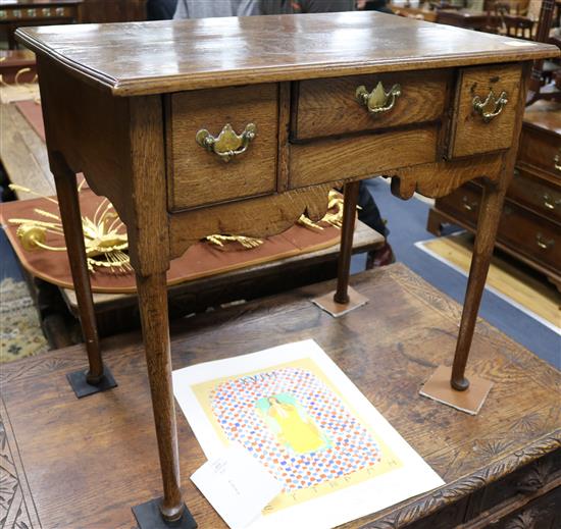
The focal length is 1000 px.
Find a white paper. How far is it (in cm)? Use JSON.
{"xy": [351, 399], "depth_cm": 197.1}
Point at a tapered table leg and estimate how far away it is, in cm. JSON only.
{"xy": [161, 388], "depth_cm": 157.4}
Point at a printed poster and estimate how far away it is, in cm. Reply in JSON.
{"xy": [302, 433], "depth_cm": 188.1}
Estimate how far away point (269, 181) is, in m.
1.544
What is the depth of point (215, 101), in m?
1.454
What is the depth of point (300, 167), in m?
1.563
